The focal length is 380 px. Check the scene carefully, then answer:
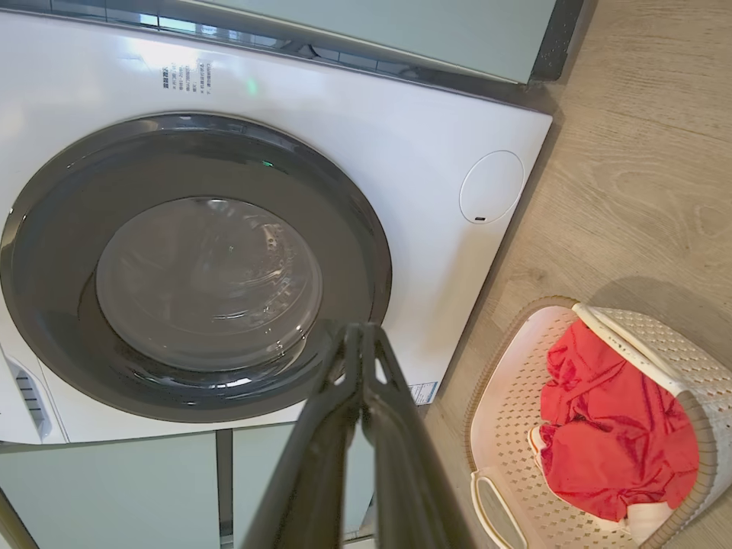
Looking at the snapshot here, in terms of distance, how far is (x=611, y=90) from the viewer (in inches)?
19.71

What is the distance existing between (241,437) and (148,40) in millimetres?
652

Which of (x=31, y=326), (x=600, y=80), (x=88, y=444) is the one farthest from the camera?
(x=88, y=444)

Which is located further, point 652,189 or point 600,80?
point 600,80

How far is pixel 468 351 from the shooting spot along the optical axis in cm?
76.8

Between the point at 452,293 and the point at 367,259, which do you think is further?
the point at 452,293

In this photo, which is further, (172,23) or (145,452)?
(145,452)

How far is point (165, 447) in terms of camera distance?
666mm

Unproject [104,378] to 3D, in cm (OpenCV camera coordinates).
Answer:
(-36.9, 14.7, 51.6)

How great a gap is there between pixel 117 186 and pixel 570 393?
1.854 ft

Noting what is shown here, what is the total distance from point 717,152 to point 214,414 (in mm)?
747

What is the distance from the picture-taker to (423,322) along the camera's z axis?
68.9 centimetres

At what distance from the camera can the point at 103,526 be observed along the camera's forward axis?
741mm

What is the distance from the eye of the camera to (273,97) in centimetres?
42.2

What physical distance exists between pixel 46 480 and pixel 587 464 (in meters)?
0.852

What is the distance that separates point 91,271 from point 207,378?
0.240 meters

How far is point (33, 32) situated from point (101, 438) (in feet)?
1.923

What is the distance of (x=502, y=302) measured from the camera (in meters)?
0.678

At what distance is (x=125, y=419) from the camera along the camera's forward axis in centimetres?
60.0

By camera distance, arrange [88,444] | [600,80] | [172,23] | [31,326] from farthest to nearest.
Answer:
[88,444] → [600,80] → [31,326] → [172,23]

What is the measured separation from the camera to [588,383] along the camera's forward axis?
1.417 feet

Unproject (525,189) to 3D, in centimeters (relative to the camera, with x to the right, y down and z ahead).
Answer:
(26.4, -14.1, 63.3)

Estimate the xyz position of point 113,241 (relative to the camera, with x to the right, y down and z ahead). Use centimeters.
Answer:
(-31.0, -4.0, 44.9)
